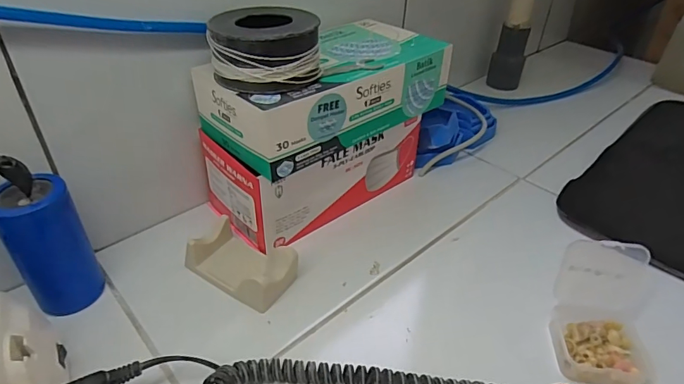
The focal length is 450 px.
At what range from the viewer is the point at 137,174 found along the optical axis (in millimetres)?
402

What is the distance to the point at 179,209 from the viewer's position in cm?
42.9

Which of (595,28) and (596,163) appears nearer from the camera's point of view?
(596,163)

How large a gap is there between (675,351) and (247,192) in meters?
0.39

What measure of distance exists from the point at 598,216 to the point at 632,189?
2.77 inches

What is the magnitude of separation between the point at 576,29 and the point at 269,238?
772 mm

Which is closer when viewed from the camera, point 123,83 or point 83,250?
point 83,250

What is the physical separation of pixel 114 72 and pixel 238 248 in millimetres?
182

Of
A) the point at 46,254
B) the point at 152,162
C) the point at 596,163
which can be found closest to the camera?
the point at 46,254

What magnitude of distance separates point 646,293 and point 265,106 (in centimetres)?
36.6

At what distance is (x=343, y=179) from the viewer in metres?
0.41

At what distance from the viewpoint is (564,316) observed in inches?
13.74

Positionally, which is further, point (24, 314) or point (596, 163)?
point (596, 163)

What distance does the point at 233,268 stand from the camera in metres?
0.38

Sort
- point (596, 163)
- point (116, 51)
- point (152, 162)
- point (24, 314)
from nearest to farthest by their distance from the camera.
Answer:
point (24, 314) → point (116, 51) → point (152, 162) → point (596, 163)

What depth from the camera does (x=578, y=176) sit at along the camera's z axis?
1.630 feet

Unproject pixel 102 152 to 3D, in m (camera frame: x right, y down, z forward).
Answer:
(-0.205, -0.034, 0.377)

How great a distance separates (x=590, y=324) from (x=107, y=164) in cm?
40.7

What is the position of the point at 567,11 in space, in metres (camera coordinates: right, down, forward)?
(0.405, -0.326, 0.819)

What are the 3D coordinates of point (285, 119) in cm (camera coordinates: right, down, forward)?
(-4.1, -5.2, 32.2)

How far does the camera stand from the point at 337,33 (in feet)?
1.45

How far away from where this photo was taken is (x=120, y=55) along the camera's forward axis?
0.37m

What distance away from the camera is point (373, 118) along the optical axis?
0.39m
